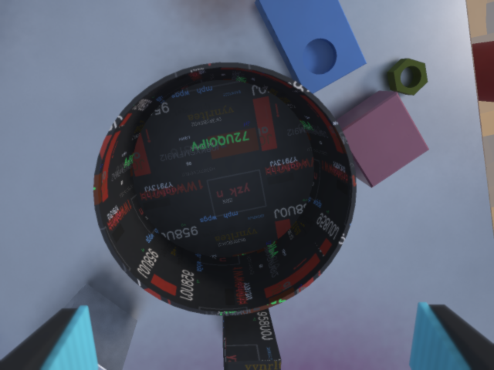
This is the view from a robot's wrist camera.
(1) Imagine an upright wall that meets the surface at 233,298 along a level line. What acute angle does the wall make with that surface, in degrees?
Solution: 3
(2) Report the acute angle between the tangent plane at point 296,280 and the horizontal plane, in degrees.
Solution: 88
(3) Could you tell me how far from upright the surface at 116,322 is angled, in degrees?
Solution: 0
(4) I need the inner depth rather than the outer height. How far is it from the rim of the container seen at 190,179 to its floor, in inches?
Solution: 2.3
